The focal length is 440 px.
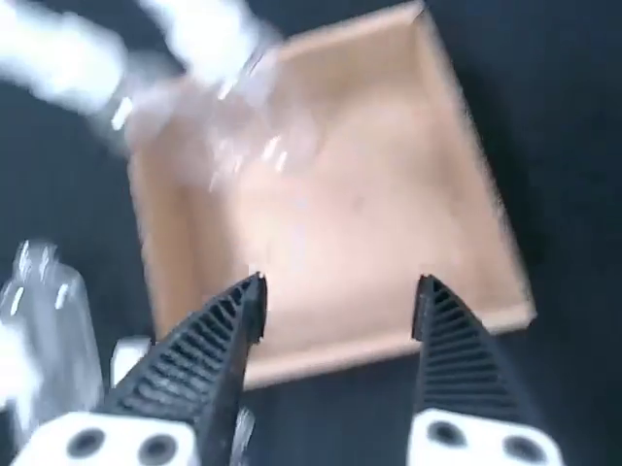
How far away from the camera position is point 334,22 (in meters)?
0.254

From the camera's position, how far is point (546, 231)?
0.219 metres

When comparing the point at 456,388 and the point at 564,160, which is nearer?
the point at 456,388

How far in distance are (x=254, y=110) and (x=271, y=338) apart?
0.415 feet

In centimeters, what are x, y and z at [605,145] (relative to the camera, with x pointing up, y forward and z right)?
(4.1, 21.8, 14.8)

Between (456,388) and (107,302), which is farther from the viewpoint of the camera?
(107,302)

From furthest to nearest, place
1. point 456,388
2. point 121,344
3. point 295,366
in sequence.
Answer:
point 121,344
point 295,366
point 456,388

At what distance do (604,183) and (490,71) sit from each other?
0.079m

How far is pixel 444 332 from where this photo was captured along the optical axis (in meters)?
0.102

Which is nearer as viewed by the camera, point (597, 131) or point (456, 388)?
point (456, 388)

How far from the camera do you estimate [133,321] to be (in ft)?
0.815

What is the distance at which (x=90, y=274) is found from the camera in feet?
0.839

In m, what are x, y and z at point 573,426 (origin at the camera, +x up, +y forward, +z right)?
(-0.095, 0.210, 0.128)

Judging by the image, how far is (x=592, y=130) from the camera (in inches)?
8.66

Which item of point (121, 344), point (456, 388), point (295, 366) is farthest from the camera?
point (121, 344)

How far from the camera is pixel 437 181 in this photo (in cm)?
23.0

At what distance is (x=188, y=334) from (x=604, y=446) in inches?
8.42

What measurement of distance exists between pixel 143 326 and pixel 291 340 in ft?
0.277

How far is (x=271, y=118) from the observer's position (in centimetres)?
24.8

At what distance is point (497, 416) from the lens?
8.0 centimetres

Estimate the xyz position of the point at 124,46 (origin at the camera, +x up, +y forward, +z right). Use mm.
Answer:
(113, 276, -112)

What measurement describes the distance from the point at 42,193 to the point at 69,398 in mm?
121

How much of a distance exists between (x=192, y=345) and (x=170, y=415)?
0.066ft
